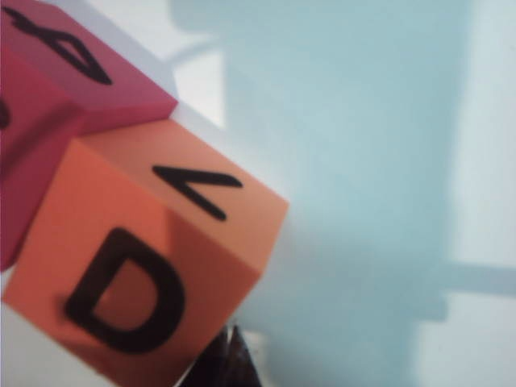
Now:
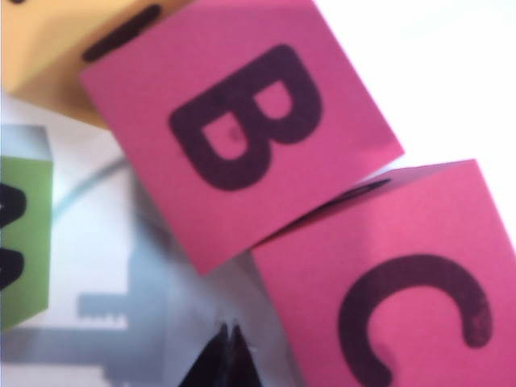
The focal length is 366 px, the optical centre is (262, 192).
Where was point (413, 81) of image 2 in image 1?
out of view
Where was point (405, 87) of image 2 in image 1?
out of view
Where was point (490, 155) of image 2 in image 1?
out of view
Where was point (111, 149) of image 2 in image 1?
out of view
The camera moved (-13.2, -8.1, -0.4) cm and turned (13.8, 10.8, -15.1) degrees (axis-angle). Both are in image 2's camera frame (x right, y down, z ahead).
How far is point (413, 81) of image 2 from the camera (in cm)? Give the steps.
Same point in image 1: out of view, so can't triangulate
Estimated depth: about 12.6 cm
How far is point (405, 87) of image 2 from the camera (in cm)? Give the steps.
Same point in image 1: out of view, so can't triangulate
Estimated depth: about 12.6 cm
